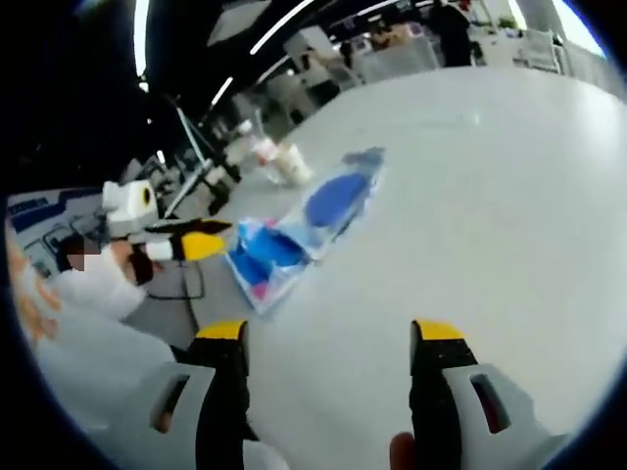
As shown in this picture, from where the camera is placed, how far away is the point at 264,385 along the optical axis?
18.1 centimetres

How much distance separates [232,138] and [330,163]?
4.543 metres

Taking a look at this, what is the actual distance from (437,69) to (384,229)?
96.1cm

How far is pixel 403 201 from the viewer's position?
25.8 centimetres

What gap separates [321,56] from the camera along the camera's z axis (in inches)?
95.95

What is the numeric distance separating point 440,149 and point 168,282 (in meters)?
0.717

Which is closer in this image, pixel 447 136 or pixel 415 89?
pixel 447 136

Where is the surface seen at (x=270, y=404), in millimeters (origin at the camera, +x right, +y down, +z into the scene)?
(-57, 189, 159)

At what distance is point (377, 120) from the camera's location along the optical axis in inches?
18.56

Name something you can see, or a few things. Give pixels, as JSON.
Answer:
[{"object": "packet", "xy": [263, 257]}]

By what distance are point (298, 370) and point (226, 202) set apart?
626 millimetres

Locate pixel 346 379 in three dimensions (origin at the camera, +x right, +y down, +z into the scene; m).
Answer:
(0.021, 0.135, 0.152)

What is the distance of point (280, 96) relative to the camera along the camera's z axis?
3721 mm

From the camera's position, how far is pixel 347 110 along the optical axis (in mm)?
672

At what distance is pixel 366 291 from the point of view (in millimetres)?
205

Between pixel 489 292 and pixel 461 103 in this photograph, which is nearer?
pixel 489 292

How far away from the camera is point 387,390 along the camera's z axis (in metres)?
0.129

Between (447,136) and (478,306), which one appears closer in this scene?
(478,306)
